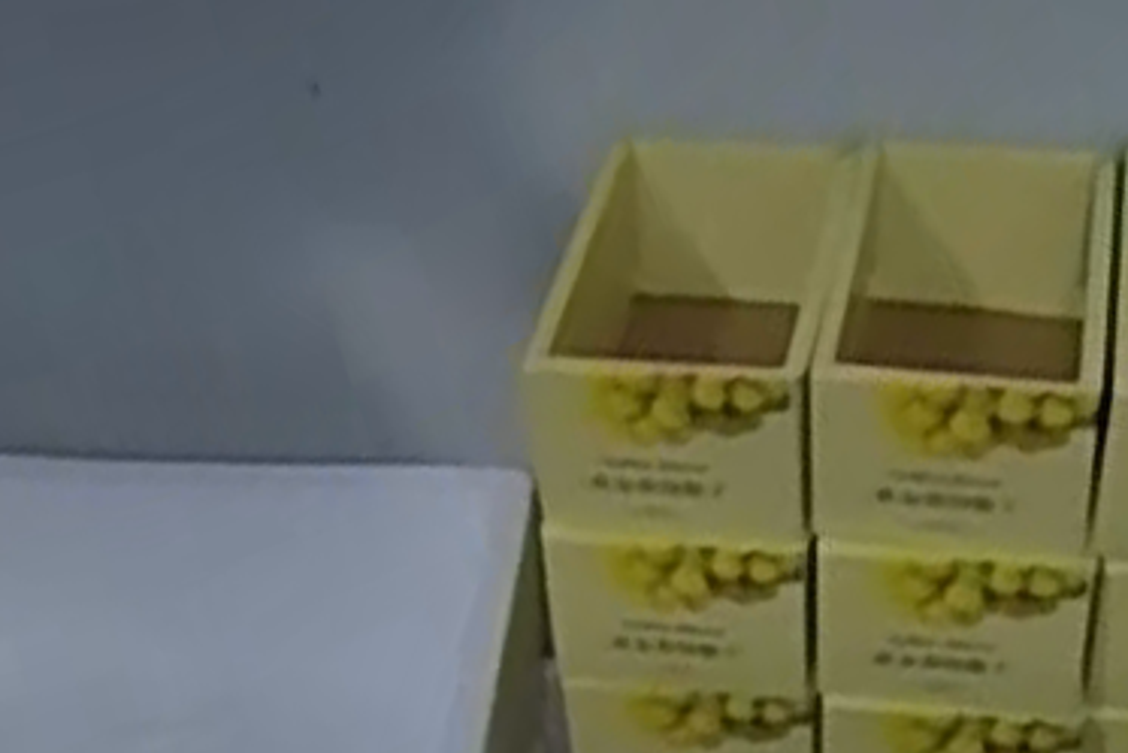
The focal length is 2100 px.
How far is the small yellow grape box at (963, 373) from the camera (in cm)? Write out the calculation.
Endpoints: (961, 146), (961, 547)
Physical span ~ 21.4 cm
Span in pixels = 547 - 146 = 401 px
Distance = focal length * physical span / span in pixels = 2100 * 21.4 / 401 = 112.1 cm
